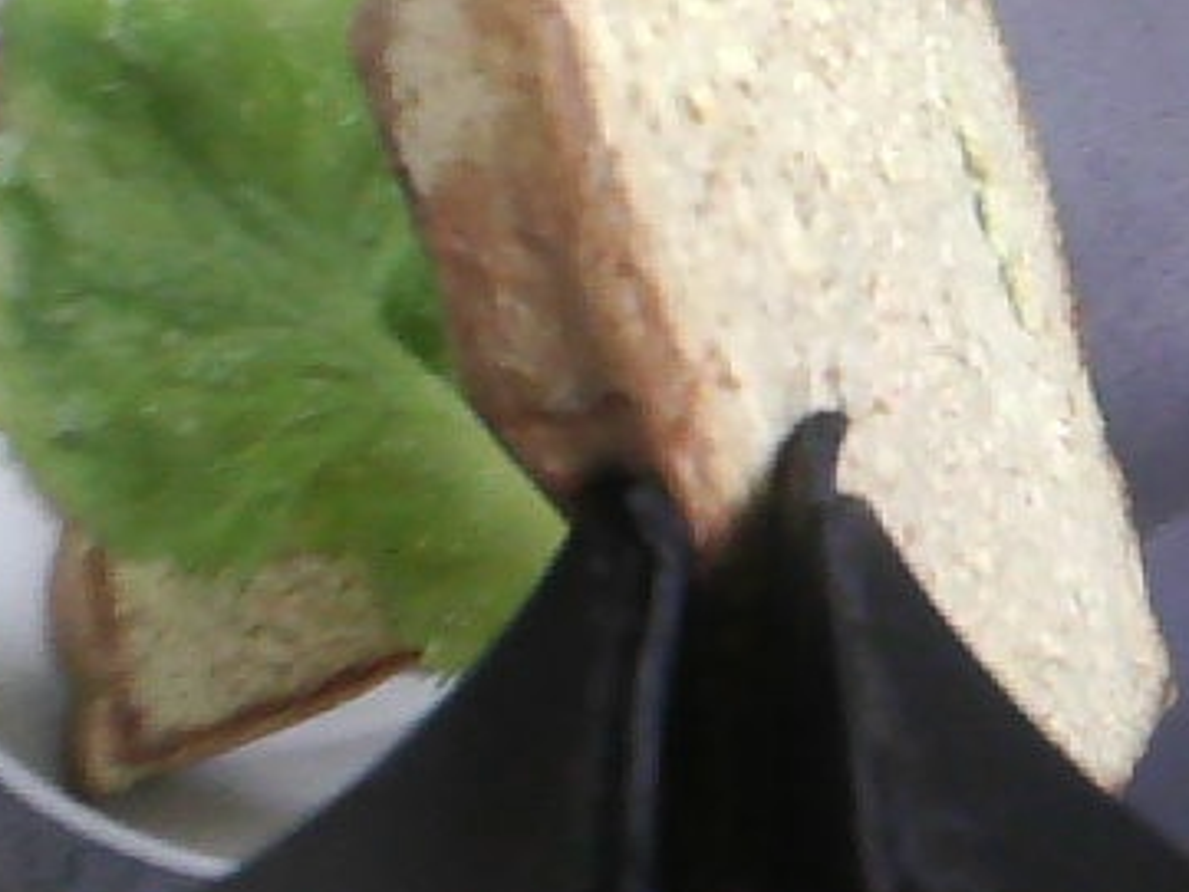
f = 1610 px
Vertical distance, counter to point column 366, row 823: 20.3 cm.
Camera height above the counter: 27.3 cm.
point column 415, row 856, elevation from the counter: 20.7 cm.
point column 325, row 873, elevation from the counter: 20.6 cm.
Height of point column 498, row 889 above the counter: 21.1 cm.
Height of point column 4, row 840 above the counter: 0.0 cm.
